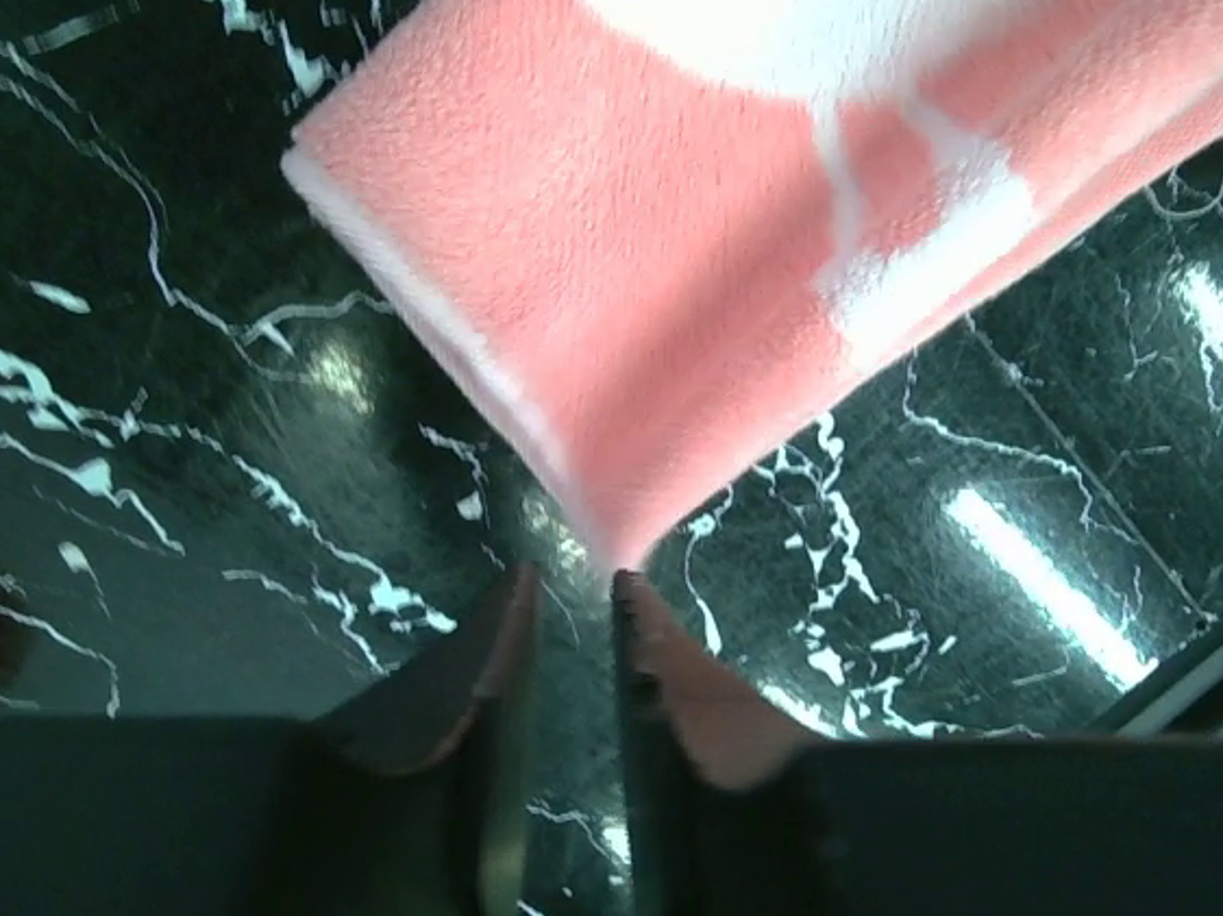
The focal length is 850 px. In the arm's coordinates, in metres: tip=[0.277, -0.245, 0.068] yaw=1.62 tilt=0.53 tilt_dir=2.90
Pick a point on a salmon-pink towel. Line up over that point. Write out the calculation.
Salmon-pink towel: pixel (666, 190)
Going straight down, the gripper lands at: (538, 479)
Gap right in the picture: about 0.021 m
Gap up in the picture: about 0.066 m
Picture right, in the arm's axes = (cos(yaw), sin(yaw)) = (cos(1.62), sin(1.62)) = (-0.049, 0.999)
Picture up, in the arm's axes = (-sin(yaw), cos(yaw)) = (-0.999, -0.049)
Move = gap right * picture right + gap up * picture up = 0.021 * (-0.049, 0.999) + 0.066 * (-0.999, -0.049) = (-0.067, 0.018) m
Goal = tip + move = (0.277, -0.245) + (-0.067, 0.018) = (0.210, -0.227) m
Length of the move = sqrt((-0.067)^2 + 0.018^2) = 0.069 m
Lined up before the move (within 0.02 m)? 0.069 >= 0.02, so no
